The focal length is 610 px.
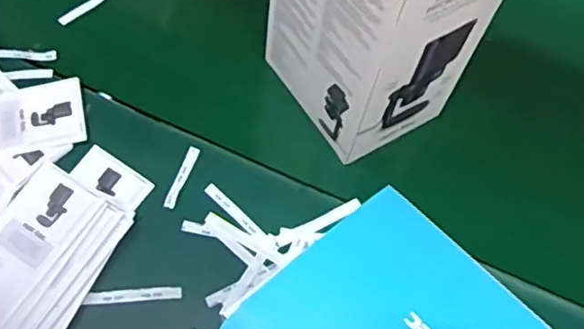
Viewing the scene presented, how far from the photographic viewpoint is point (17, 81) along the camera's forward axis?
622 millimetres

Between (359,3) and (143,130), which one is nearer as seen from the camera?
(359,3)

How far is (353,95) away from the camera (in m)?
0.548

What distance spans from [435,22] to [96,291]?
355 millimetres

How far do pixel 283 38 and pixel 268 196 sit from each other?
15.4cm

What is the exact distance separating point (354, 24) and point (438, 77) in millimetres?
124

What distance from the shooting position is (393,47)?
47.1 centimetres

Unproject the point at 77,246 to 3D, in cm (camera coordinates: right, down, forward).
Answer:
(-19.3, 7.4, 53.1)

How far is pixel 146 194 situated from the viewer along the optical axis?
57.5 cm

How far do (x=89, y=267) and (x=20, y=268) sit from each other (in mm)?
62

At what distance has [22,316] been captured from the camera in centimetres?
49.8

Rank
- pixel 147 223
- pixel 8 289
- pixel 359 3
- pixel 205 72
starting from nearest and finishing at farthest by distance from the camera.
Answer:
pixel 359 3, pixel 8 289, pixel 147 223, pixel 205 72

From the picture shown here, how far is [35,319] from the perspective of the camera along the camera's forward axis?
50.0 cm

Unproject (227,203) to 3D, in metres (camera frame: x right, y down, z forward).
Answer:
(-0.062, 0.037, 0.584)

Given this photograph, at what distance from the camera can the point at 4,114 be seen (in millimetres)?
593

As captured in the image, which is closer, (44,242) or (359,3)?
(359,3)

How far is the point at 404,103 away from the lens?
569 millimetres

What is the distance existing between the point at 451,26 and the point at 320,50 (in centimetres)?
10.7

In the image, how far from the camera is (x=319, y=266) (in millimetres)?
293

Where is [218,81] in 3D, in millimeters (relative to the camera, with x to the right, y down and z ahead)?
(-84, -94, 696)

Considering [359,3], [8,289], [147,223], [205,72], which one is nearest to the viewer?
[359,3]

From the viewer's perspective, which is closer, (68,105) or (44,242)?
(44,242)

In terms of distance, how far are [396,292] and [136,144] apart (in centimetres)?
37.2
